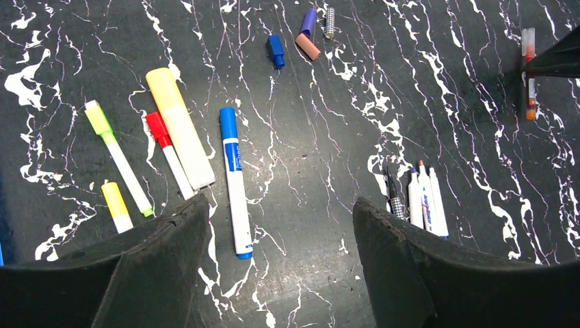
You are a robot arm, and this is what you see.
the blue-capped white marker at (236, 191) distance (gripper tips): 13 cm
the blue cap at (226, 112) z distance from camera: 28 cm
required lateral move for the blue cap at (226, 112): Left
